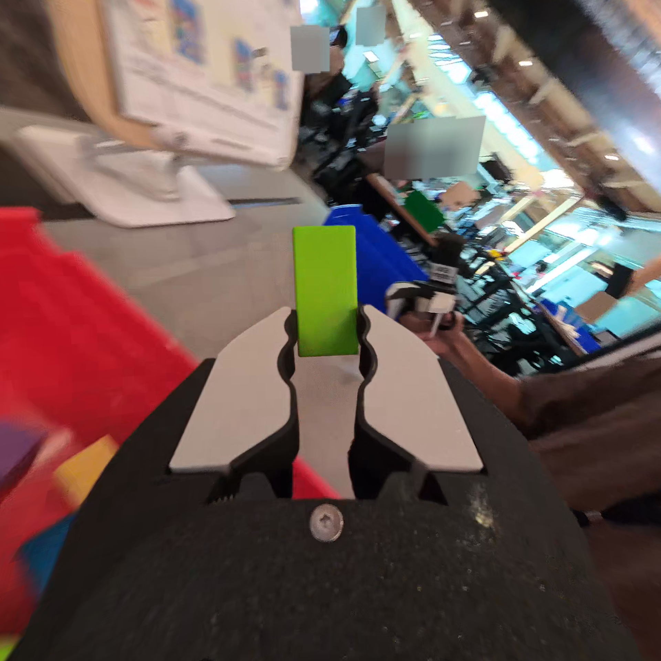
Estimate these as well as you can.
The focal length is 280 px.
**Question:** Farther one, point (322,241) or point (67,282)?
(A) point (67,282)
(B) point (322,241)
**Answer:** (A)

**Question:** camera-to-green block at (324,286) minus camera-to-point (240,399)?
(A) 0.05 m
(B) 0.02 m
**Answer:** (A)

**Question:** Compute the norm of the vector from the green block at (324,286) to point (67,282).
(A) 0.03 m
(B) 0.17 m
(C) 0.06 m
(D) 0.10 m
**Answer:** (B)

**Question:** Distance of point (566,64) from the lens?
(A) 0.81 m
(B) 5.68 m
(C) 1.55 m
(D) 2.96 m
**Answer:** (D)

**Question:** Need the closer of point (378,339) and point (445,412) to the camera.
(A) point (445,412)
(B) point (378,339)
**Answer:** (A)

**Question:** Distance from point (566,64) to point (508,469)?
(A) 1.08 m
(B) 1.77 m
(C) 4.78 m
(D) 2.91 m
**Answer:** (C)

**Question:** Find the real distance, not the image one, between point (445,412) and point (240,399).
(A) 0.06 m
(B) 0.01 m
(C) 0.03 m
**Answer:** (A)

